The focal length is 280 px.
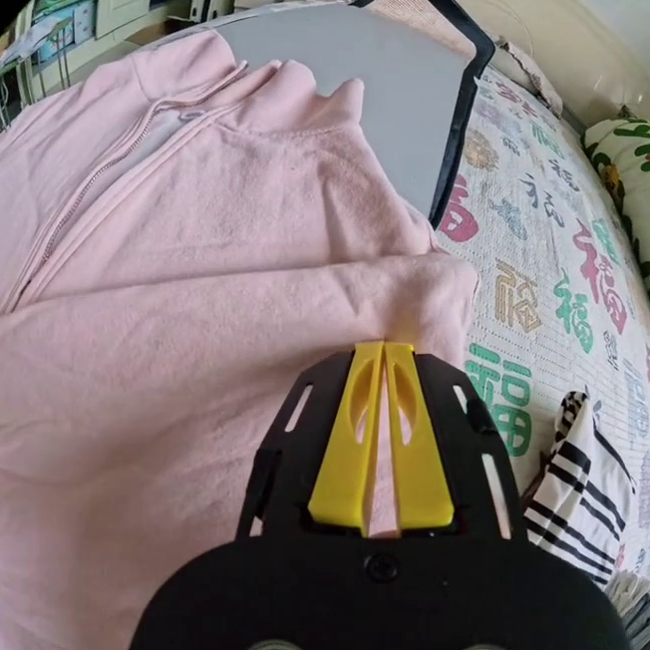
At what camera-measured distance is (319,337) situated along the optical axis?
0.585ft

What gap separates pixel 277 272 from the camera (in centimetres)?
18.4

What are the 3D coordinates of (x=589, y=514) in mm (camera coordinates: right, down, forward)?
(302, 226, 178)

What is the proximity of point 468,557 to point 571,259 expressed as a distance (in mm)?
534

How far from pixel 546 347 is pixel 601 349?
0.179 metres

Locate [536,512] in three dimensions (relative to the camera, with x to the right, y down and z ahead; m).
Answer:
(0.190, 0.177, 0.171)

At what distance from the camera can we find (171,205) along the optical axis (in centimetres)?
19.1

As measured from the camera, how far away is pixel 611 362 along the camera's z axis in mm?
305

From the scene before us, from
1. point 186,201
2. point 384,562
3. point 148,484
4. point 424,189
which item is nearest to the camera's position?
point 384,562

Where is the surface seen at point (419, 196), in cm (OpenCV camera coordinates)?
(9.7, -14.2, 27.6)

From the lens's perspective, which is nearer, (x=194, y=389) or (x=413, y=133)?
(x=194, y=389)

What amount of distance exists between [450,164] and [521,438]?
0.363 metres

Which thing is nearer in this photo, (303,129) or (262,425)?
(262,425)

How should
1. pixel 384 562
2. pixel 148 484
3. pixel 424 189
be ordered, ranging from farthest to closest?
1. pixel 424 189
2. pixel 148 484
3. pixel 384 562

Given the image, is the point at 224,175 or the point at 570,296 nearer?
the point at 224,175

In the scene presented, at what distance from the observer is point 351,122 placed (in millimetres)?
222

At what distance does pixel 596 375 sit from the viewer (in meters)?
0.280

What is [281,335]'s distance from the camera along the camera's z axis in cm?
17.5

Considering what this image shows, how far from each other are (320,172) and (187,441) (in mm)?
220

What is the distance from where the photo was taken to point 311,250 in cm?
20.9

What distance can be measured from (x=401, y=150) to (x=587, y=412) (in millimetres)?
372

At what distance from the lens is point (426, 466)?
0.204ft

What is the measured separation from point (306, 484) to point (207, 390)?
0.112m
